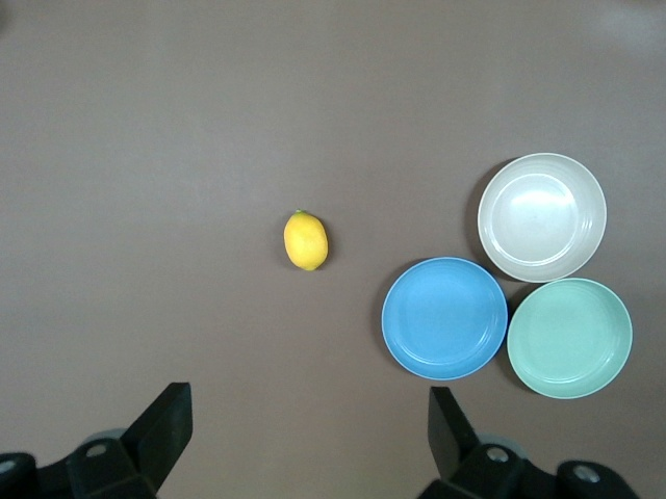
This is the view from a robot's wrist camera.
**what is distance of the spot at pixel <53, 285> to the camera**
I'd estimate 65.2 cm.

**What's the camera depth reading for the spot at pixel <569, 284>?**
The depth is 63.3 cm.

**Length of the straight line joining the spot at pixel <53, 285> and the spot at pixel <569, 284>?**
Just about 83.1 cm.

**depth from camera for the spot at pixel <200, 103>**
About 61.9 cm from the camera.

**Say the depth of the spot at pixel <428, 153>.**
Its depth is about 62.7 cm.

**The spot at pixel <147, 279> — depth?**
I'd say 65.1 cm.

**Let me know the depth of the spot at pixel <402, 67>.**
That's 61.3 cm.

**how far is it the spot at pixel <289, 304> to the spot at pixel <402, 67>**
It's about 40.9 cm.

